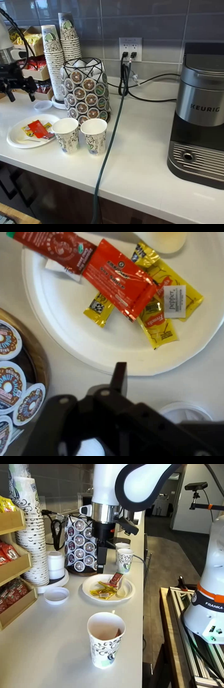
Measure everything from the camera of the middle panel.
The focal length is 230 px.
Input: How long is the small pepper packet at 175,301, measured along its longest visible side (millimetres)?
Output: 37 millimetres
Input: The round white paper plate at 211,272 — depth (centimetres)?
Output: 24.5 centimetres
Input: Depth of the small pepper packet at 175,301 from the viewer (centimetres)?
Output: 25.9 centimetres
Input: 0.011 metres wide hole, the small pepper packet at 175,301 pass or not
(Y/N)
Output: N
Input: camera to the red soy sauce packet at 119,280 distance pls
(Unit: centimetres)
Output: 23.6 centimetres
